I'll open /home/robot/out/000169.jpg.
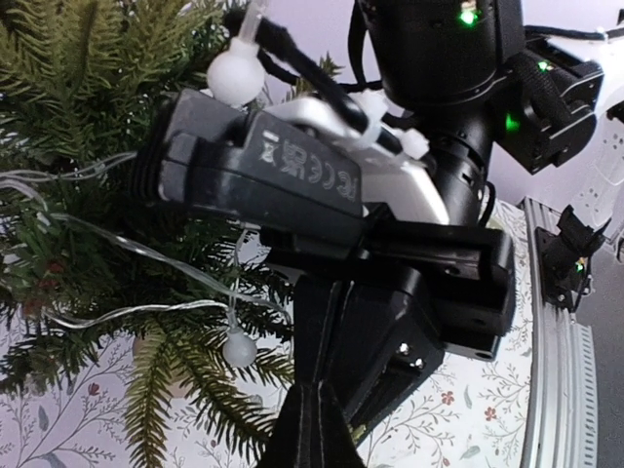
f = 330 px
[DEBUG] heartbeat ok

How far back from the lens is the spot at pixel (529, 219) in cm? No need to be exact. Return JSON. {"value_cm": 61}
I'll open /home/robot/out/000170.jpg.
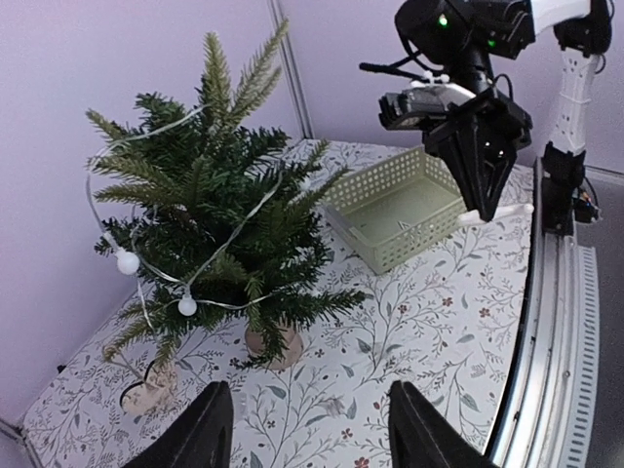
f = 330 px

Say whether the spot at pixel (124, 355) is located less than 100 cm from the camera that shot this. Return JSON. {"value": true}
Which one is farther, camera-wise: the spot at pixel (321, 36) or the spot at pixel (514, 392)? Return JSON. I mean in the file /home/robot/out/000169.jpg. {"value": "spot at pixel (321, 36)"}
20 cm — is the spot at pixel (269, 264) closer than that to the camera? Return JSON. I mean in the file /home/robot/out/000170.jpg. {"value": false}
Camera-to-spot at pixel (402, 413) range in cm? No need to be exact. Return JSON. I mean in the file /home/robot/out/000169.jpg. {"value_cm": 32}
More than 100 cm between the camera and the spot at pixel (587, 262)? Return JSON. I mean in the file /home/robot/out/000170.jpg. {"value": false}
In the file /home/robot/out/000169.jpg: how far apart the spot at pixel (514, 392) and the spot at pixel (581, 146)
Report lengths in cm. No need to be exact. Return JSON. {"value_cm": 34}
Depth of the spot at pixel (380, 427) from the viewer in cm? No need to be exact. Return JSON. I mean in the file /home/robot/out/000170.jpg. {"value_cm": 37}
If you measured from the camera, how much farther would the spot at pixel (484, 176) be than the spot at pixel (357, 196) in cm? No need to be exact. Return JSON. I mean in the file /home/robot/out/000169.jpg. {"value_cm": 7}
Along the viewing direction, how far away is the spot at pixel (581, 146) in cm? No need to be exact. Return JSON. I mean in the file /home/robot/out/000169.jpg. {"value_cm": 15}
